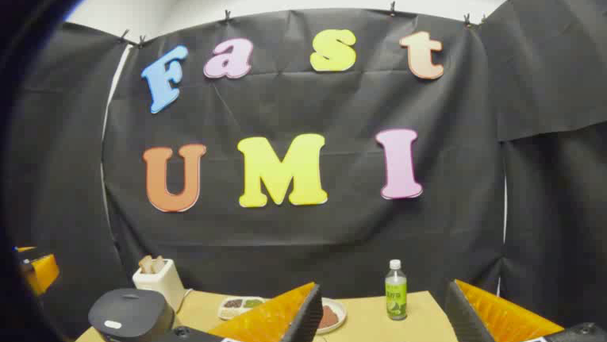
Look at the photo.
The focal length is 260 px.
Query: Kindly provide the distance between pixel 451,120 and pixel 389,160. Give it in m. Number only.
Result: 0.332
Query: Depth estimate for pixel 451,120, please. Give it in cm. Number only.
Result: 87.7
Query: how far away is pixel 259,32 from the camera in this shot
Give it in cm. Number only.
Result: 99.1
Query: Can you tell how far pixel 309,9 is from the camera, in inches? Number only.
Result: 38.3
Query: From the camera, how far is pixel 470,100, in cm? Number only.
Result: 85.9
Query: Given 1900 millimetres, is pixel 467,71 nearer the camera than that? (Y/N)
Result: Y
